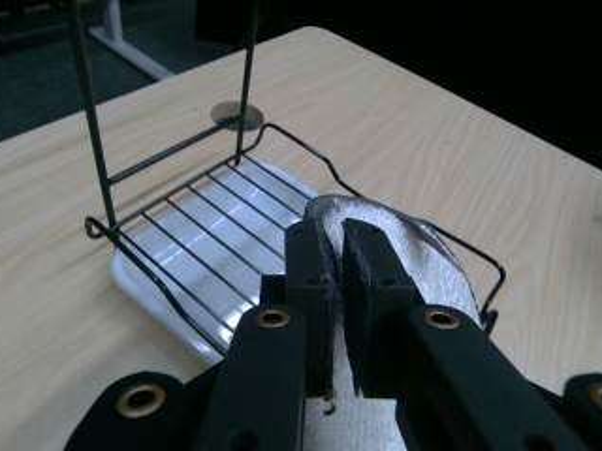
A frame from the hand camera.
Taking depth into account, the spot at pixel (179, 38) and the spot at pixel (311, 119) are 180.2 centimeters apart.
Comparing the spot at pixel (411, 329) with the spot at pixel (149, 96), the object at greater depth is the spot at pixel (149, 96).
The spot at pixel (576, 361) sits 27.8 centimeters from the camera.
